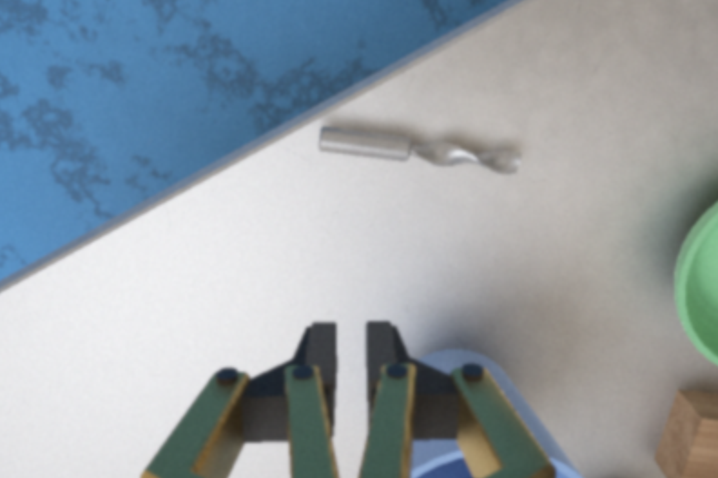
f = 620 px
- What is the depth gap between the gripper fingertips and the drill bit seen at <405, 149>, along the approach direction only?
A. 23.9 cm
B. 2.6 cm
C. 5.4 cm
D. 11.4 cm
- D.
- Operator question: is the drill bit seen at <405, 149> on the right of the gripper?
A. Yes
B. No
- A.
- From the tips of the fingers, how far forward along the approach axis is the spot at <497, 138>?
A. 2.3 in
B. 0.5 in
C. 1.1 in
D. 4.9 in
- D.
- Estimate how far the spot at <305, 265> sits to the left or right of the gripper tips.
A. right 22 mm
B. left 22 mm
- B.
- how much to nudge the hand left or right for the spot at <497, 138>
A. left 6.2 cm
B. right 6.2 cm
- B.
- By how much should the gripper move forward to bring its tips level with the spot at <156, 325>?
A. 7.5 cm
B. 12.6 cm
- B.
